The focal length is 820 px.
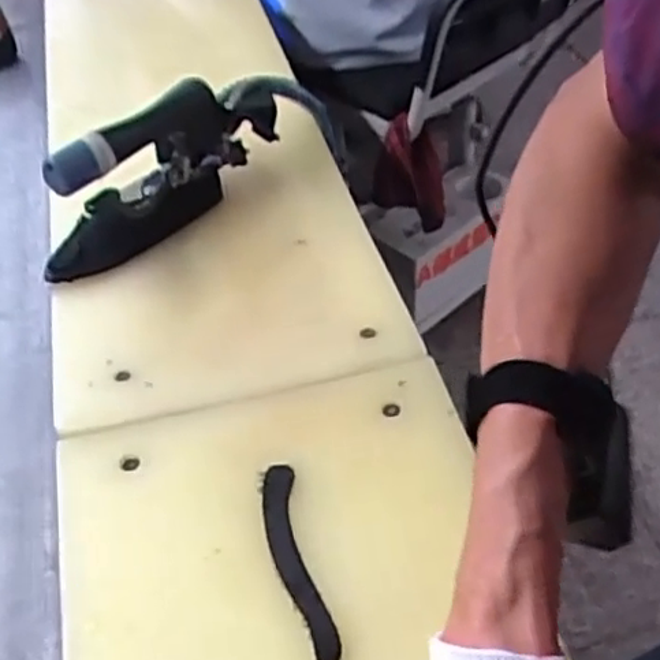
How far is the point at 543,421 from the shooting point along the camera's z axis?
0.334 m

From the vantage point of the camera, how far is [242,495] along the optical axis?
51.8cm

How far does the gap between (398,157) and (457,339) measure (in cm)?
47.4

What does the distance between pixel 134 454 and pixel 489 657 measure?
31.7cm

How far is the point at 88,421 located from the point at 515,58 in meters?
1.053

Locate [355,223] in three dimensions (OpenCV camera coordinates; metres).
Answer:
(0.022, -0.089, 0.693)

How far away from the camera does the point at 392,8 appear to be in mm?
1218

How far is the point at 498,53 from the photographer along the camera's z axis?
4.166ft

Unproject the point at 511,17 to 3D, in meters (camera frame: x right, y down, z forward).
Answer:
(0.260, -0.447, 1.182)

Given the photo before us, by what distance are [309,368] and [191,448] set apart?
0.100m

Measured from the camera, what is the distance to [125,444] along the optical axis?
1.803ft

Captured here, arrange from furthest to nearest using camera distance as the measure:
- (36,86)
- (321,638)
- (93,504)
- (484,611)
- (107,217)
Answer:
(36,86), (107,217), (93,504), (321,638), (484,611)

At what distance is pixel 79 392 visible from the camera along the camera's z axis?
57.5cm

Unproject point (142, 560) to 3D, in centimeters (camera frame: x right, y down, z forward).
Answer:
(-11.1, 13.7, 48.7)

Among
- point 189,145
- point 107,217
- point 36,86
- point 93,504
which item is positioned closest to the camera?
point 93,504

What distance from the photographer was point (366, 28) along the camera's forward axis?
4.048ft

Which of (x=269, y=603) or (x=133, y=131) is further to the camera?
(x=133, y=131)

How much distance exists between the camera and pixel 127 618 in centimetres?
46.2

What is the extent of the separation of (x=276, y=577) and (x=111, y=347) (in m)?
0.223

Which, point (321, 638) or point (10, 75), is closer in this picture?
point (321, 638)

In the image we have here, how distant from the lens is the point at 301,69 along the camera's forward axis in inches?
48.52

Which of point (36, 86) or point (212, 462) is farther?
point (36, 86)

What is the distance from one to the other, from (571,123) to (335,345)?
0.252 metres
